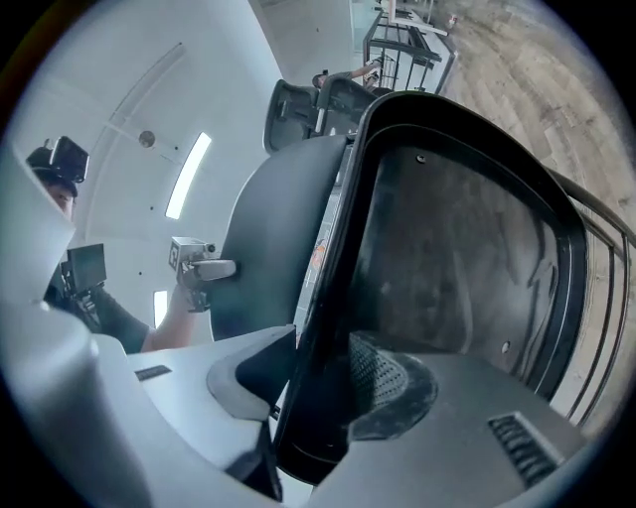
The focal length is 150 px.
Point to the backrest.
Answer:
[274, 248]

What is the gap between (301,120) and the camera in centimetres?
47.8

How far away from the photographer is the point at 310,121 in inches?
19.22
